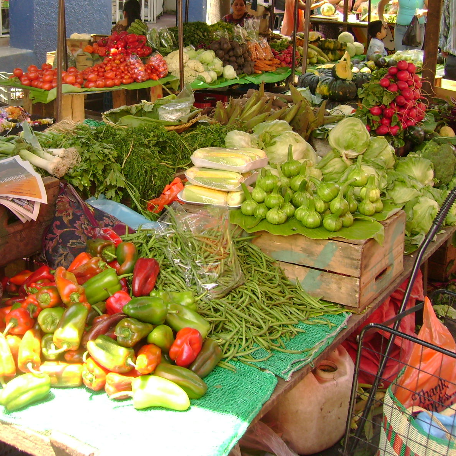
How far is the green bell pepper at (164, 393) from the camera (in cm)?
219.1
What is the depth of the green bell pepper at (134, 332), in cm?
237.3
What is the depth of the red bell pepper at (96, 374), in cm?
228.7
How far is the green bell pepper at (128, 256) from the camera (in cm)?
297.9
